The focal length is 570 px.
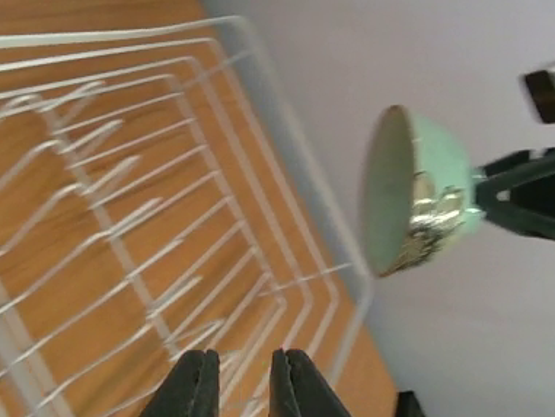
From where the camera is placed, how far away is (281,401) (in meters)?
0.076

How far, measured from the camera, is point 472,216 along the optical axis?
14.73 inches

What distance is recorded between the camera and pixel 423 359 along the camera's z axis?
2.954ft

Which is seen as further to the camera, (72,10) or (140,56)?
(140,56)

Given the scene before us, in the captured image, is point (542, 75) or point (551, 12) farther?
point (551, 12)

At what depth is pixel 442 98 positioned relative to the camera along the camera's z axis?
761 mm

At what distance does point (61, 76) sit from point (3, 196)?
0.135 metres

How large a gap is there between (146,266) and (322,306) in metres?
0.337

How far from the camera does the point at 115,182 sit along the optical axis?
0.476 metres

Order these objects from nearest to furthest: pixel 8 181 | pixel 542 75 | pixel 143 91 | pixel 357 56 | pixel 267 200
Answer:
pixel 8 181, pixel 542 75, pixel 143 91, pixel 267 200, pixel 357 56

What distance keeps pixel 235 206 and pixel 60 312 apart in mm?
284

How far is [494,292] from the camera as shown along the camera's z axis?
2.732ft

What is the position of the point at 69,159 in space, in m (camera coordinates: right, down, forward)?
(-0.164, -0.038, 0.436)

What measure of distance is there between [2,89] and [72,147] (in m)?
0.068

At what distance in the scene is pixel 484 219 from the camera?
0.393m

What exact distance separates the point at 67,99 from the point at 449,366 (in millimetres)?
700

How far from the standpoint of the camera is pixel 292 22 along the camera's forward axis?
0.780 metres

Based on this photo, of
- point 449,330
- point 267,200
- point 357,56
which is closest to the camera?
point 267,200

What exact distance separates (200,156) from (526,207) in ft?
1.106

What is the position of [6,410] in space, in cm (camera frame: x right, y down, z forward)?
(-15.9, 11.8, 32.7)

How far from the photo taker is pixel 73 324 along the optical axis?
1.287 feet

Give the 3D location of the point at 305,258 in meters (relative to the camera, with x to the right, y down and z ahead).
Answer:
(0.035, 0.064, 0.754)
